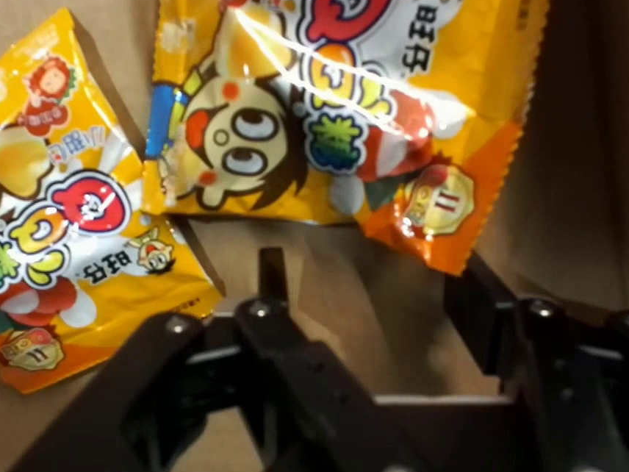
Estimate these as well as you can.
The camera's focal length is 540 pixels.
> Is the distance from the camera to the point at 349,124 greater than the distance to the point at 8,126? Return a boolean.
false
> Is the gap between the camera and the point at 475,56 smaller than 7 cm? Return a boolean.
false
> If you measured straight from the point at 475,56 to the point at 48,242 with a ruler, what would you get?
around 14.5 cm
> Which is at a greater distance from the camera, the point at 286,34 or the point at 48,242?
the point at 48,242
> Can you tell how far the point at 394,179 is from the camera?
around 14.6 cm
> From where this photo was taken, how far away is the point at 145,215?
around 17.8 cm
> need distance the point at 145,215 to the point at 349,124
around 7.8 cm
